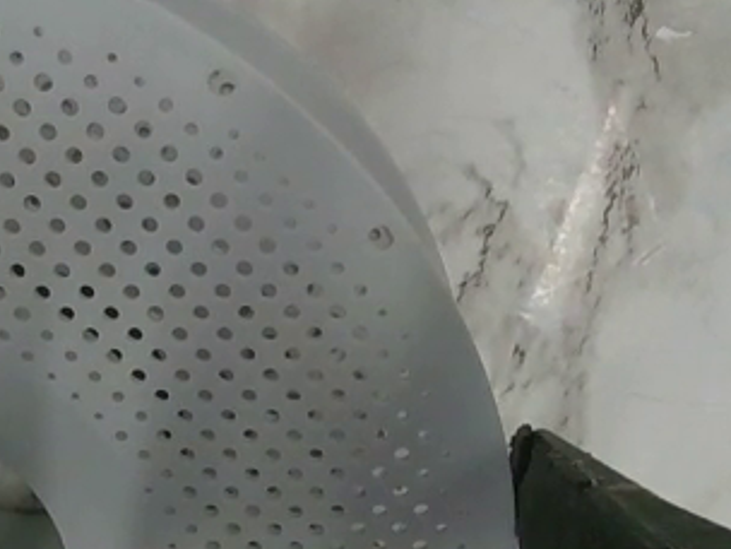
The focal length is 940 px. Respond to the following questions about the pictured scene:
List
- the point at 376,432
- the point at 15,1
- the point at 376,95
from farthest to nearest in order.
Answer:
the point at 376,95 → the point at 376,432 → the point at 15,1

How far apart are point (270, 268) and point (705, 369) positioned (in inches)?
4.74

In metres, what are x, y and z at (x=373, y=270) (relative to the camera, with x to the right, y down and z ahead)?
(0.001, 0.000, 0.133)

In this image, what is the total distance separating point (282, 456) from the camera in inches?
5.56

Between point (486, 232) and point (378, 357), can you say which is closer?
point (378, 357)

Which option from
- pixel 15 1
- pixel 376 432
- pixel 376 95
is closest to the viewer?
pixel 15 1

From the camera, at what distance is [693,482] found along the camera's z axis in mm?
220

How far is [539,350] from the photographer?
209 mm

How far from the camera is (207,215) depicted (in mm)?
130

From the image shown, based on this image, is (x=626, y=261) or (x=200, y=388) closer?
(x=200, y=388)

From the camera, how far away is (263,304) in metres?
0.134

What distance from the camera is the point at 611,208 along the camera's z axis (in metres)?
0.201

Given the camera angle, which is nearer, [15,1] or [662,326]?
[15,1]

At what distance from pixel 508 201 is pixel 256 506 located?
0.088 meters

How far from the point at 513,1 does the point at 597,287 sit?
0.062m

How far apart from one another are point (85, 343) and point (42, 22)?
1.77 inches

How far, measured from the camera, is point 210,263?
13.2 centimetres

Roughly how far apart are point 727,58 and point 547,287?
56 millimetres

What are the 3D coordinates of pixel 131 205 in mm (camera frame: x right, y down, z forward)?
(-33, -9, 129)

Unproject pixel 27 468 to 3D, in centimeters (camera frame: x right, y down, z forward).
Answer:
(-5.3, 3.0, 14.1)

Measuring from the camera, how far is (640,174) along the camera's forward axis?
19.9 cm

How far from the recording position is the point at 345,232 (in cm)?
13.1
